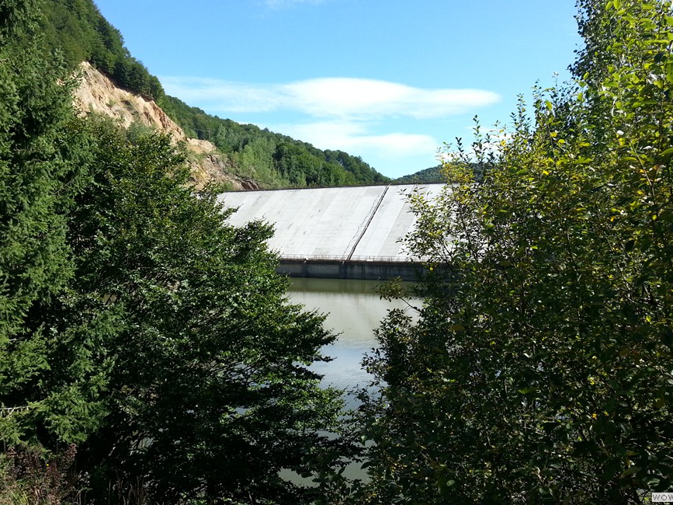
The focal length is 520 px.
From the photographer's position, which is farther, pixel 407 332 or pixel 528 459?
pixel 407 332

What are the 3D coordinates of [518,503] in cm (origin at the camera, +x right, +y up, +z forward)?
(113, -155, 322)

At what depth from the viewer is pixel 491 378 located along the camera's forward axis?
3.56 m

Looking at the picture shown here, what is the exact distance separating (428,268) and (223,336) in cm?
439

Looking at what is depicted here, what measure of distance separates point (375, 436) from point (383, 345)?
3.31 m

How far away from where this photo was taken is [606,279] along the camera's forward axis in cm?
293

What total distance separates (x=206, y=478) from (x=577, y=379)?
20.0 feet

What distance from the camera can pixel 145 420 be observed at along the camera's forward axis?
8115 mm

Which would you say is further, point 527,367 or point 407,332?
point 407,332

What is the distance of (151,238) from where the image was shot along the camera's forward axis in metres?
9.86

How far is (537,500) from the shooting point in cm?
330

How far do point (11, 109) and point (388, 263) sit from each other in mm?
26828

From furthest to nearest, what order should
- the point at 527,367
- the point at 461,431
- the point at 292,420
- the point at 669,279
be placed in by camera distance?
the point at 292,420 > the point at 461,431 > the point at 527,367 > the point at 669,279

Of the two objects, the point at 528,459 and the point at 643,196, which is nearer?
the point at 643,196

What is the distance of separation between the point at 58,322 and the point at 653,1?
342 inches

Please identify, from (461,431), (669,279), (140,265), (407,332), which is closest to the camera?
(669,279)

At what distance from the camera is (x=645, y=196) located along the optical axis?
262cm

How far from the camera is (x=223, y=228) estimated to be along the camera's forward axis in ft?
42.1

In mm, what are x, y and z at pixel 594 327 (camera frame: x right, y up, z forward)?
(1475, -429, 2962)

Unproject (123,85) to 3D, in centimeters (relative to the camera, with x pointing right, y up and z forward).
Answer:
(-2995, 2346, 7480)

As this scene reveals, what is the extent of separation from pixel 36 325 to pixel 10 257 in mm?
1727

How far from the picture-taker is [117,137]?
38.5 ft

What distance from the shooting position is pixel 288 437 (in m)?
8.08
